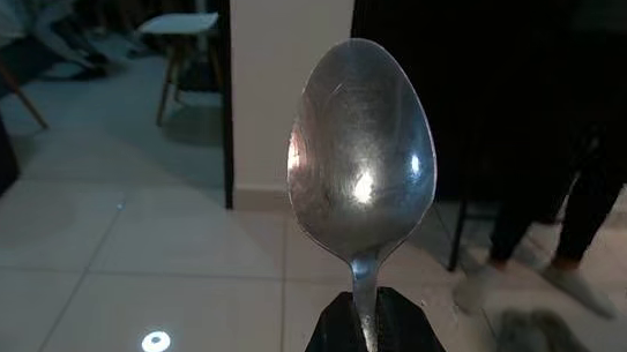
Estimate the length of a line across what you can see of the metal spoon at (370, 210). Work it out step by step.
Actual size ≈ 3.7 cm
Edge pixels: (288, 189), (420, 223)
Size in pixels = √((420 - 288)² + (223 - 189)²) = 136 px
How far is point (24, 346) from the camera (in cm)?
99.3
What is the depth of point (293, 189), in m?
0.13
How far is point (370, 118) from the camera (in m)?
0.12
